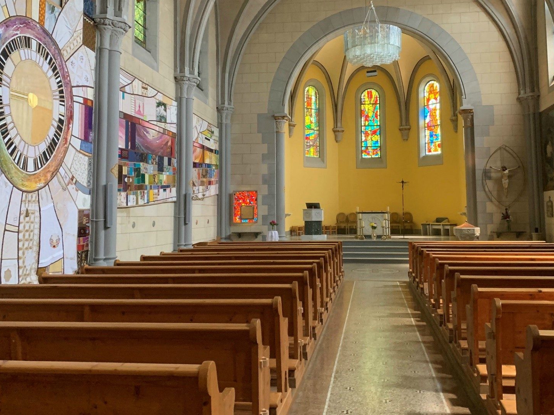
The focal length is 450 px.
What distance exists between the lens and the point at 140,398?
1.54m

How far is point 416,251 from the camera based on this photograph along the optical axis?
7.77 metres

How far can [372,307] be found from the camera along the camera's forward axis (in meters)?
6.46

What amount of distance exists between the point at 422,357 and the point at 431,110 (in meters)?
16.0

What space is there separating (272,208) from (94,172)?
724 centimetres

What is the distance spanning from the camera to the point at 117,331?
214 centimetres

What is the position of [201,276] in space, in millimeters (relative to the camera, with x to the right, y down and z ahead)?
(-695, 645, 4223)

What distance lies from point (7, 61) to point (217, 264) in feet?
11.5

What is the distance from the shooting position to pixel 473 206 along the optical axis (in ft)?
42.9

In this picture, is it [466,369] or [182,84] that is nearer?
[466,369]

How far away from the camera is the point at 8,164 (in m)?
5.67

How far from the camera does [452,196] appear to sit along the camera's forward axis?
673 inches

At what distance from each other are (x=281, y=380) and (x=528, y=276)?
2.50 m

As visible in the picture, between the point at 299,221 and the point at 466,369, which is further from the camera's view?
the point at 299,221

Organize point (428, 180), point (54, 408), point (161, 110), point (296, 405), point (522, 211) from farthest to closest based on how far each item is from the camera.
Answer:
point (428, 180), point (522, 211), point (161, 110), point (296, 405), point (54, 408)

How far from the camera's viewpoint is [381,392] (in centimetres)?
335

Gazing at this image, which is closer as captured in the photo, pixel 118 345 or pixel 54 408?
pixel 54 408

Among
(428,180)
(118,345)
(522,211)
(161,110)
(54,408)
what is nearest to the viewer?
(54,408)

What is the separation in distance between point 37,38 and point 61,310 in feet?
15.6

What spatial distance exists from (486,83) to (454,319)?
456 inches

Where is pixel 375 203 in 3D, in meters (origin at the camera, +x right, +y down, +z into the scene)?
(4.45, -0.18, 19.86)

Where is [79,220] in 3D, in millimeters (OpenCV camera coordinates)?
(-3078, 202, 7276)

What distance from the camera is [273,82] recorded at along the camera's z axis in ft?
47.7
